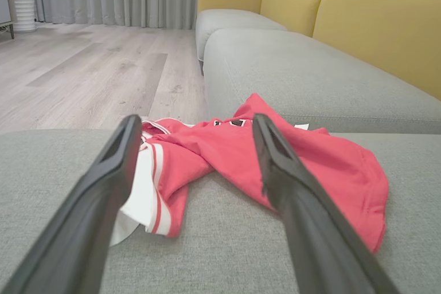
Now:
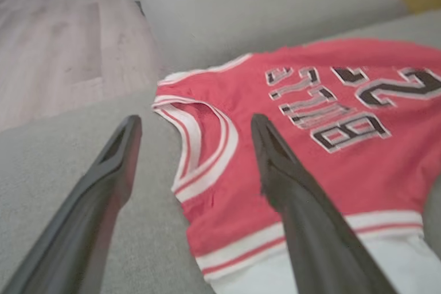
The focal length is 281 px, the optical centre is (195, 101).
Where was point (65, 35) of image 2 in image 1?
[129, 73]
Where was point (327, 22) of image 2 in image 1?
[376, 120]
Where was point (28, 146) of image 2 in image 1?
[68, 145]
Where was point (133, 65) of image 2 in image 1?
[179, 114]
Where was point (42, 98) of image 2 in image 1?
[91, 120]
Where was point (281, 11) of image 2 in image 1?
[331, 98]
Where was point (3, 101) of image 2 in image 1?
[57, 112]
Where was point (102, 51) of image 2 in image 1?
[156, 96]
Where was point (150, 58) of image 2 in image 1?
[196, 113]
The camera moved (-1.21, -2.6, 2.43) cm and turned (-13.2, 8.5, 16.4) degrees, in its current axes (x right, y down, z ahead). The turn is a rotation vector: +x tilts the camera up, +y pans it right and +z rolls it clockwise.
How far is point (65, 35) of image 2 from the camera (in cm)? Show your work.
In image 1: (129, 73)
Lens distortion: small
With the camera's turn undone = (129, 73) rotated by (13.2, -8.5, -16.4) degrees = (64, 31)
Shift in y = 31 - 35 = -4 px, too small to triangulate
Estimated depth ≈ 163.8 cm
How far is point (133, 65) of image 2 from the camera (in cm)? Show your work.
In image 1: (179, 114)
Lens distortion: small
With the camera's turn undone = (179, 114) rotated by (13.2, -8.5, -16.4) degrees = (131, 59)
Shift in y = 59 - 65 = -6 px, too small to triangulate
Estimated depth ≈ 124.6 cm
